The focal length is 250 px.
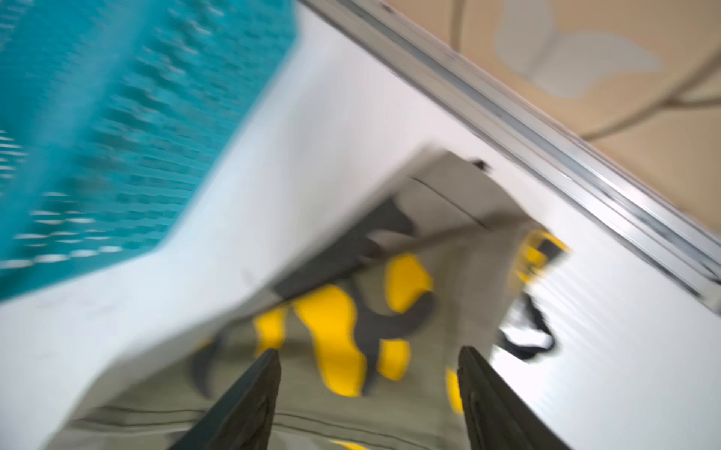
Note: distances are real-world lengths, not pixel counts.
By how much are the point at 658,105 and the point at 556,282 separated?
115mm

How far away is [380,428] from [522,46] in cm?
25.5

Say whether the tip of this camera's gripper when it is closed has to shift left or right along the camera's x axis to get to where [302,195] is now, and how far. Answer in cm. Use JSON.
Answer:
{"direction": "left", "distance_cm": 4.3}

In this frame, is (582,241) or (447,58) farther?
(447,58)

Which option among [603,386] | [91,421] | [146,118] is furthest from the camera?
[91,421]

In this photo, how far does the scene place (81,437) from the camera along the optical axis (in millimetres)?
166

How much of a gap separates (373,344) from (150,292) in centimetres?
16.6

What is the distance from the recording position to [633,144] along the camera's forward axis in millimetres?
176

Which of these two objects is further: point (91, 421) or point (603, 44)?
point (91, 421)

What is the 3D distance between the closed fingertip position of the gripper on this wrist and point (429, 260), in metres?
0.079

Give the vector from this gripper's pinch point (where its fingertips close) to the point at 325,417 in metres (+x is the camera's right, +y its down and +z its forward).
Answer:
(-0.024, 0.063, 0.060)

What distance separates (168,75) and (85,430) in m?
0.219

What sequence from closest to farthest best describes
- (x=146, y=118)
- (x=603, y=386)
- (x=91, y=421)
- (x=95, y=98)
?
(x=95, y=98) < (x=146, y=118) < (x=603, y=386) < (x=91, y=421)

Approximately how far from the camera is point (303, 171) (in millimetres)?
177

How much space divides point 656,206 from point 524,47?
149 millimetres

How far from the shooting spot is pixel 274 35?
159mm

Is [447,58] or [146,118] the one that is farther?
[447,58]

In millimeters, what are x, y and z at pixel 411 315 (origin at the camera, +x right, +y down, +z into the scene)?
(27, 55, 155)

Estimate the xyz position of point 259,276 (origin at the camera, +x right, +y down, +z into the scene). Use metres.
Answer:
(-0.074, 0.037, 0.173)

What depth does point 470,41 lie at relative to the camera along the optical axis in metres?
0.206

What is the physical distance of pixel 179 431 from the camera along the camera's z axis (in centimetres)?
16.0

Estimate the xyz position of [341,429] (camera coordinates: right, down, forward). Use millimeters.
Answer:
(-15, 119, 152)

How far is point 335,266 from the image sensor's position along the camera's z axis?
16.6 centimetres

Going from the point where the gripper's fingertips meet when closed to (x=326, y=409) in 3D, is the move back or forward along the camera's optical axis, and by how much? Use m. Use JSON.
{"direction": "forward", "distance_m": 0.060}

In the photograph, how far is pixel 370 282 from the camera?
161 mm

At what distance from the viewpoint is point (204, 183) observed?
0.182 meters

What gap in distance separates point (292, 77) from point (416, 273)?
0.158 m
